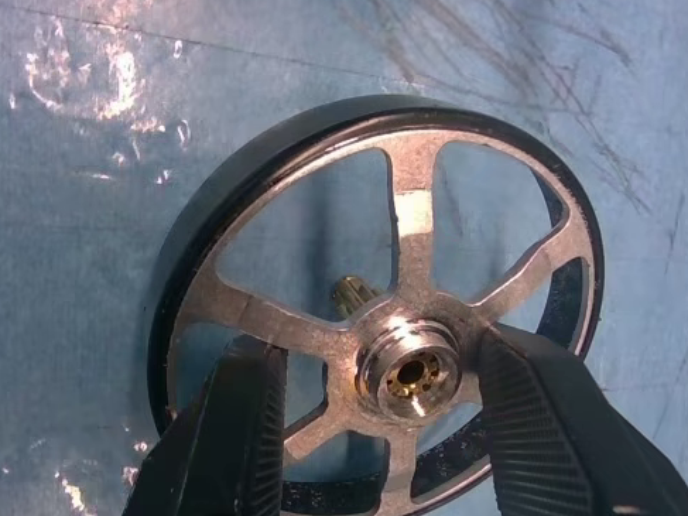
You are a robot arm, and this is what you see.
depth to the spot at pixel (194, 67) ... 10.9 cm
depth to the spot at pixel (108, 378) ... 10.8 cm
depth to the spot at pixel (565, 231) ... 9.9 cm
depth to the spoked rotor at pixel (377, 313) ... 9.0 cm
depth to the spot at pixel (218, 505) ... 5.7 cm
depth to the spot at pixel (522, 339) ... 8.6 cm
